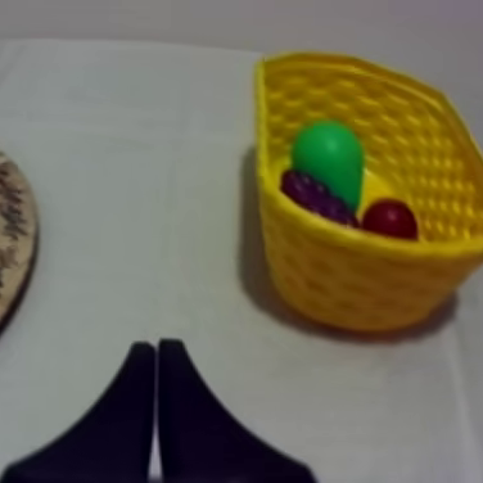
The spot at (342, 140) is six centimetres above the table.
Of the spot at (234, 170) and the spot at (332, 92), the spot at (332, 92) is higher.
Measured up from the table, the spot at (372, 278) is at seven centimetres.
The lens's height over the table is twenty-eight centimetres.
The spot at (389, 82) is nine centimetres above the table.
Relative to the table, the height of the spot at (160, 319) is zero centimetres.
